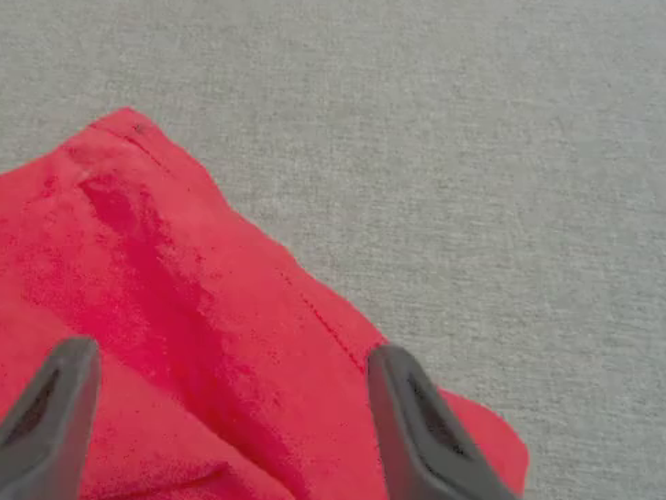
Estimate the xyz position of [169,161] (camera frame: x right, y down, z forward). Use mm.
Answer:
(-54, -30, 225)

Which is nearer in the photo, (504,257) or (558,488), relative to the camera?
(558,488)

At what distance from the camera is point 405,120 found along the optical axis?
27.2cm

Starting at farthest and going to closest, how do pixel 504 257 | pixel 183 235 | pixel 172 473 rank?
pixel 504 257, pixel 183 235, pixel 172 473

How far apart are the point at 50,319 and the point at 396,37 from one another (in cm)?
21.0

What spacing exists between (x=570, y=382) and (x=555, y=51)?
171 mm

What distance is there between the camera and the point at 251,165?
0.244 metres

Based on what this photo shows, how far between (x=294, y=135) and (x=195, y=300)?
0.098m

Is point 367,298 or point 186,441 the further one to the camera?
point 367,298

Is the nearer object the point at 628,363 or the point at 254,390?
the point at 254,390

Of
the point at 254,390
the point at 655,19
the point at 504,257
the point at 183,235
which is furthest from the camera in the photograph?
the point at 655,19

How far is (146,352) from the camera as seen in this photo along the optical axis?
181mm

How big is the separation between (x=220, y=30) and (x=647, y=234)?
7.35 inches

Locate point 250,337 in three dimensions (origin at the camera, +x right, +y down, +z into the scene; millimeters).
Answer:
(-21, 23, 176)

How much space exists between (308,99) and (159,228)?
0.103 metres

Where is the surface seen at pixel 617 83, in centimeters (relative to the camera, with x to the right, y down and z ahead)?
(11.5, -6.8, 30.8)

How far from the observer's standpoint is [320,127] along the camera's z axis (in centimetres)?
26.4

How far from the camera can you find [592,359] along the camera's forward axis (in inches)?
8.32

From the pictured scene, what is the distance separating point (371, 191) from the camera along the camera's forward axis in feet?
0.797

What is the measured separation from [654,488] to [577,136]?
0.453 ft

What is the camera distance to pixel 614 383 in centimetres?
20.7

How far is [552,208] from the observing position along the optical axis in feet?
0.822

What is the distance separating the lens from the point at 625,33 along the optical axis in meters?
0.340
